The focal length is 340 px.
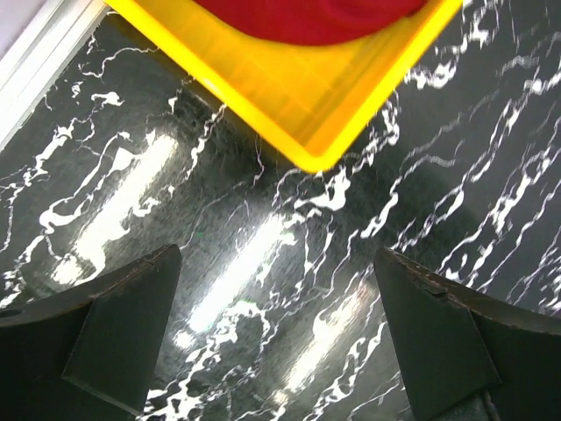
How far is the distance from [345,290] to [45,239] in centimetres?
27.4

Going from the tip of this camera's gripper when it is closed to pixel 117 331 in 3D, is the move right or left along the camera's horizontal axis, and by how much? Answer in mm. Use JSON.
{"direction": "left", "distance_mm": 44}

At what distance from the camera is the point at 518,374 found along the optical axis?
0.201ft

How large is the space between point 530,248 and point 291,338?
281 millimetres

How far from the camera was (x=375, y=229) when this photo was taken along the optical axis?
1.099 ft

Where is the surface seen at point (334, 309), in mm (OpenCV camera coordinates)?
(53, 96, 343)

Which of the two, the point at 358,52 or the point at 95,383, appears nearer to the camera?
the point at 95,383

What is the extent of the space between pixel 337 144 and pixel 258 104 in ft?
0.28

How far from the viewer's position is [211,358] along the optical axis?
12.95 inches

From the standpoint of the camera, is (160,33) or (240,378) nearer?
(160,33)

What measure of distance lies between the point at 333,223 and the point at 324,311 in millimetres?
91

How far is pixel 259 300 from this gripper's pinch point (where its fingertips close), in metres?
0.19

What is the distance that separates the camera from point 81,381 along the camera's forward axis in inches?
3.11

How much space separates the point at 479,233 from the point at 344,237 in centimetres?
15.2

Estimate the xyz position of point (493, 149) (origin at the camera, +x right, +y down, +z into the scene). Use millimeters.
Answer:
(214, -65, 343)

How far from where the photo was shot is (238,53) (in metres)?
0.28

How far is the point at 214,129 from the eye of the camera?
0.29 meters

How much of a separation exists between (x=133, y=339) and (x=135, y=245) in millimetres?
208

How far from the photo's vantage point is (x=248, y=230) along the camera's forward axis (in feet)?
1.02

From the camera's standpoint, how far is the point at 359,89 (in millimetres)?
284

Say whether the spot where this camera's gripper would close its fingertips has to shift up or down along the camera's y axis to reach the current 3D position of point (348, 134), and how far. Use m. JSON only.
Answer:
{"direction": "up", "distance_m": 0.077}

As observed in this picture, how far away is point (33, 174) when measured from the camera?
0.27 meters

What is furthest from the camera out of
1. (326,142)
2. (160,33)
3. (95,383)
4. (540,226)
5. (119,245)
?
(540,226)

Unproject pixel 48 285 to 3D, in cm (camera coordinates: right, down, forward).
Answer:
(-20.0, 6.1, 28.9)

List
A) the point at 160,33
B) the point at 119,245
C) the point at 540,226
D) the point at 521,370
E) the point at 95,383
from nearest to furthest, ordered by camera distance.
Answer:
the point at 521,370 < the point at 95,383 < the point at 160,33 < the point at 119,245 < the point at 540,226

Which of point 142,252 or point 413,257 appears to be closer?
point 142,252

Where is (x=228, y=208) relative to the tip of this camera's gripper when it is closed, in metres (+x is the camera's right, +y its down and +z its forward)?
(-0.046, -0.024, 0.156)
